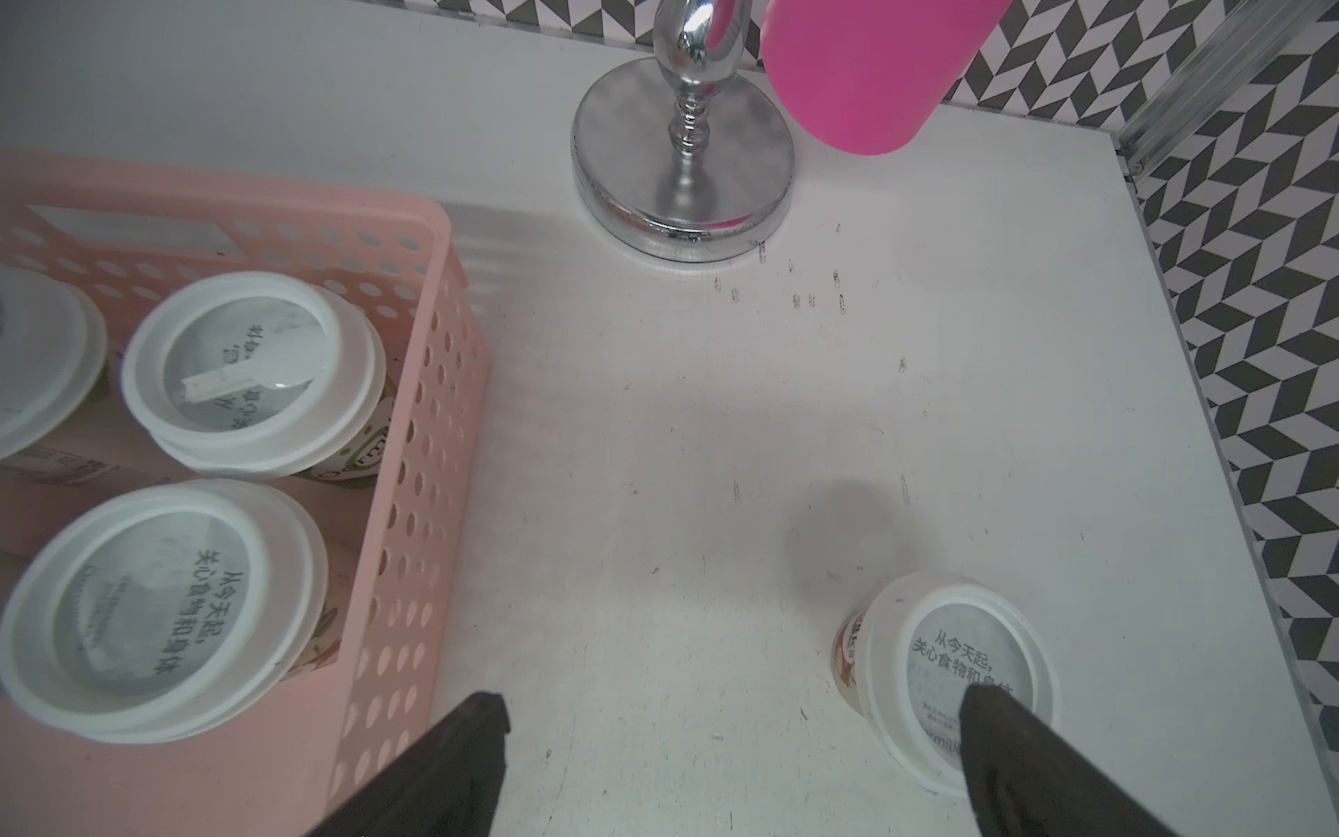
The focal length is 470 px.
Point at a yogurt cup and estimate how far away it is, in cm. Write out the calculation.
Location: (309, 428)
Edges: (251, 479), (265, 272)
Size in pixels = √((265 − 251)² + (479 − 272)²) = 207 px
True size ≈ 7.0 cm
Depth = focal length × true size ÷ size in pixels = 470 × 7.0 ÷ 207 = 15.9 cm
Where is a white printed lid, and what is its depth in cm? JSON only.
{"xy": [164, 605], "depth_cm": 14.5}
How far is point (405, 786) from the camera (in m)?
0.066
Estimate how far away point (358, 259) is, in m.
0.197
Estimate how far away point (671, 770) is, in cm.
21.0
